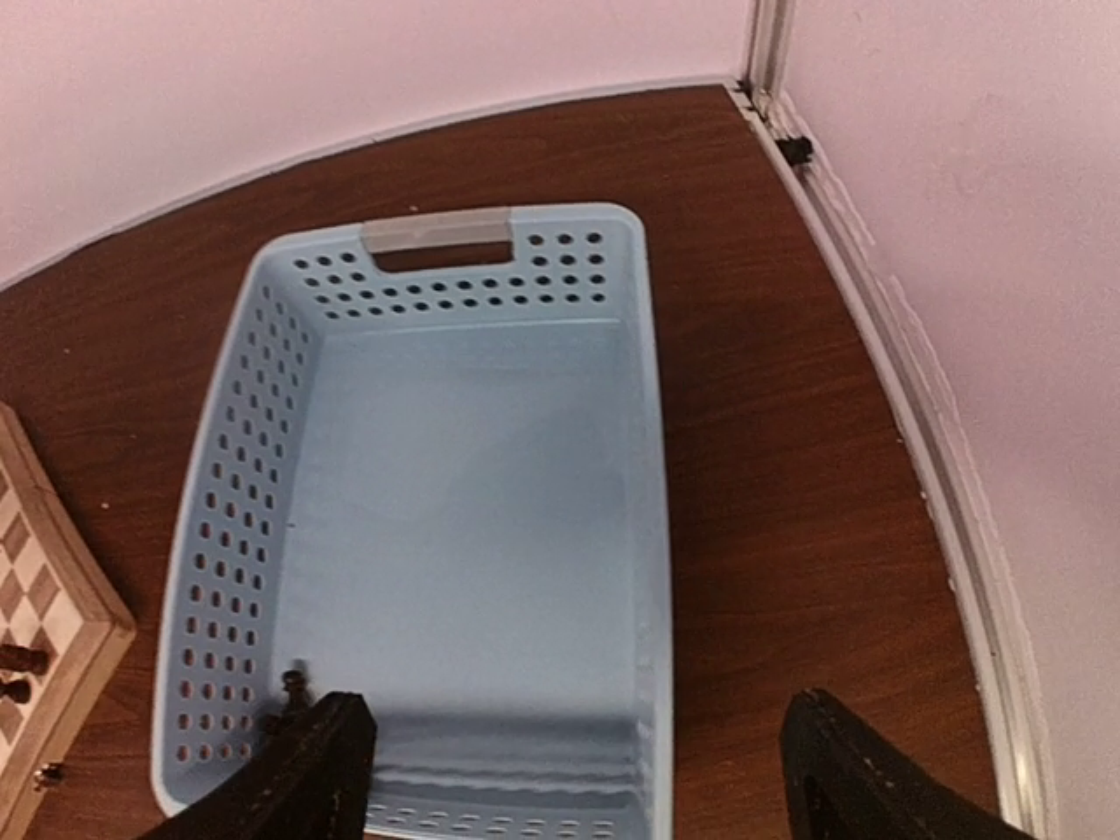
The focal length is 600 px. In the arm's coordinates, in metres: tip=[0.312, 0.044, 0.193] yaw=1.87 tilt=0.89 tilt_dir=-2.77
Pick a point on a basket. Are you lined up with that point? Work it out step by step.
Basket: at (422, 517)
Where the gripper would land if it went straight down: (611, 708)
Error right in the picture ~ -0.096 m
Error up in the picture ~ 0.098 m
Picture right, in the arm's axes = (cos(yaw), sin(yaw)) = (cos(1.87), sin(1.87)) = (-0.295, 0.956)
Picture up, in the arm's axes = (-sin(yaw), cos(yaw)) = (-0.956, -0.295)
Move = error right * picture right + error up * picture up = -0.096 * (-0.295, 0.956) + 0.098 * (-0.956, -0.295) = (-0.065, -0.121) m
New position = tip + move = (0.312, 0.044) + (-0.065, -0.121) = (0.247, -0.077) m
Distance to move = sqrt((-0.065)**2 + (-0.121)**2) = 0.137 m
Lined up (within 0.02 m)? 0.137 >= 0.02, so no
